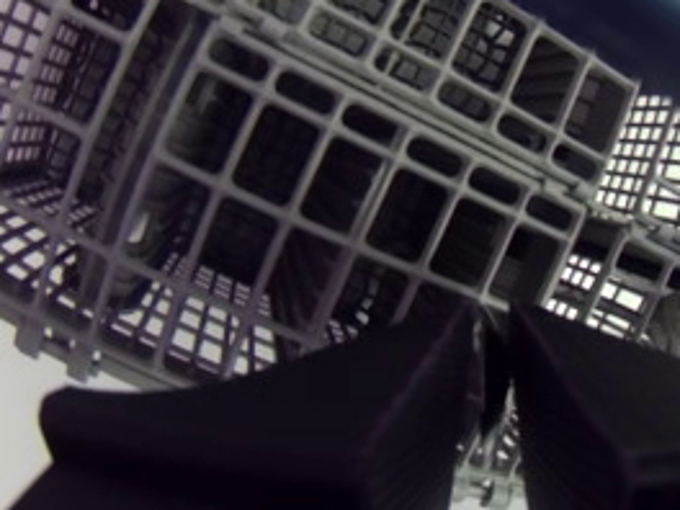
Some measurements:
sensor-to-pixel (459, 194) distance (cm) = 11.5
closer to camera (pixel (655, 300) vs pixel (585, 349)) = pixel (585, 349)
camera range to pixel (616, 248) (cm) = 12.2
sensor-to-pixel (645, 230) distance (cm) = 12.4
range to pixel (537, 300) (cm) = 12.6
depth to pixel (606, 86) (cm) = 12.1
